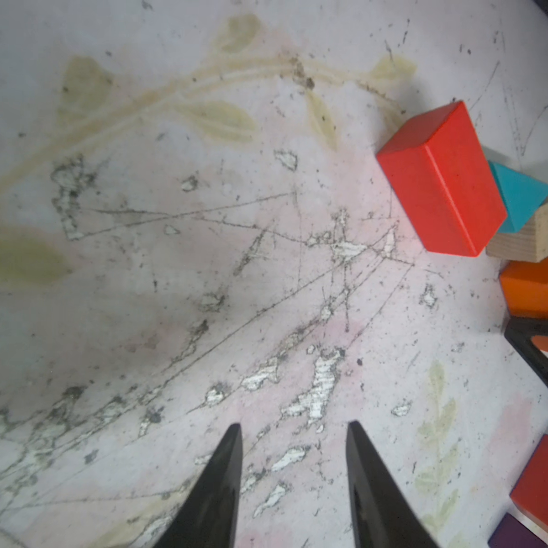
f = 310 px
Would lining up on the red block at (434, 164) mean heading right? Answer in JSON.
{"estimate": true}
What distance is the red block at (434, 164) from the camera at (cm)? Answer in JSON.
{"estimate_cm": 12.5}
